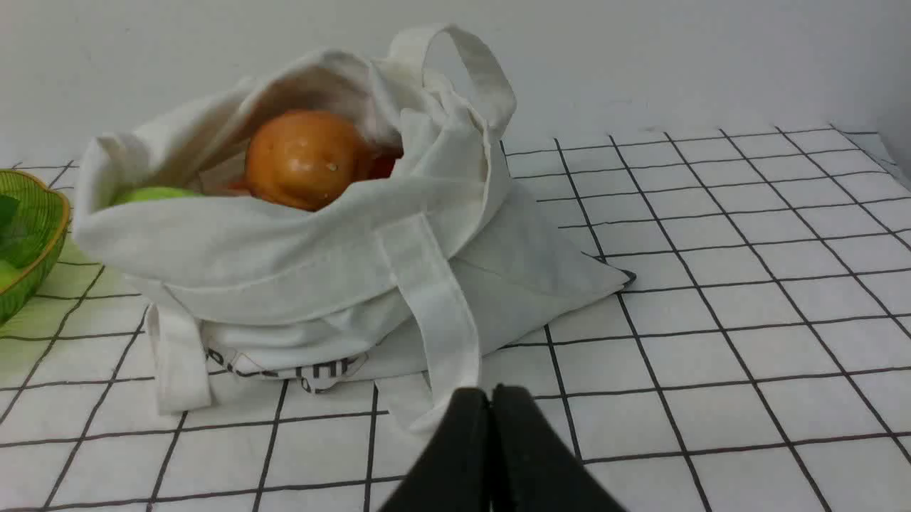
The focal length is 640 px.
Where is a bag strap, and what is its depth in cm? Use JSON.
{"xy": [415, 260], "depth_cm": 28.0}
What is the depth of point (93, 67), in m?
0.506
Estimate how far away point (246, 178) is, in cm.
36.9
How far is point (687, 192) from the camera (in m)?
0.488
